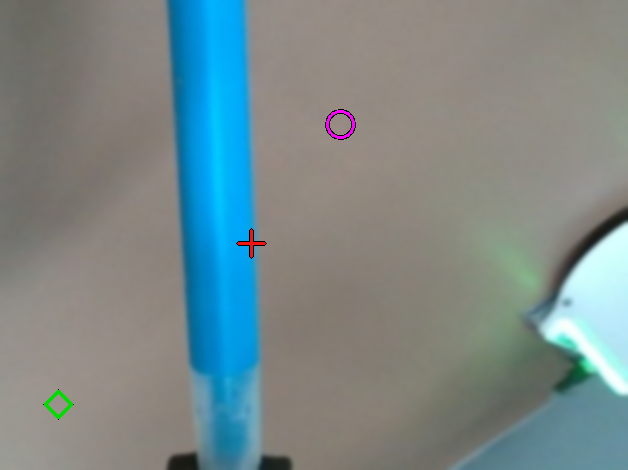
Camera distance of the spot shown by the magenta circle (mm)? Around 371 millimetres.
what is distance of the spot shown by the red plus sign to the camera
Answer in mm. Its depth is about 136 millimetres.
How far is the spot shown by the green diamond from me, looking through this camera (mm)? It's roughly 440 millimetres from the lens.
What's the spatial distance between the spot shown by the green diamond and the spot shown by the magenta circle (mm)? Somewhere around 262 millimetres.
